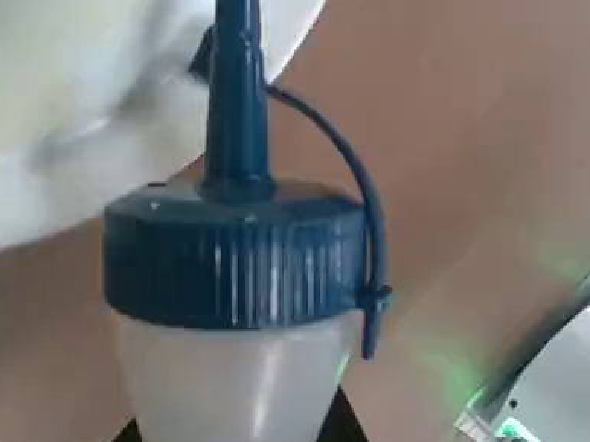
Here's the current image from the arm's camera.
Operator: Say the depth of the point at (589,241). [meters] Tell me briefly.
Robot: Seen from the camera, the point at (589,241) lies at a depth of 0.464 m.
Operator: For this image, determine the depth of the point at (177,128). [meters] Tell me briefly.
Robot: The depth of the point at (177,128) is 0.153 m.
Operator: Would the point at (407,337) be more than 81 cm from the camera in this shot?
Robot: No.
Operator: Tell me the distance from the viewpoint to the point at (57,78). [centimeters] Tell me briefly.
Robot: From where the picture was taken, the point at (57,78) is about 13.8 cm away.
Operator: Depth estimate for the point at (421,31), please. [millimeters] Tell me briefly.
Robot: The distance from the camera to the point at (421,31) is 215 mm.
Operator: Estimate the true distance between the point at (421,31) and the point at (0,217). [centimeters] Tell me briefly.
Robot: The estimated distance from the point at (0,217) to the point at (421,31) is 15.5 cm.
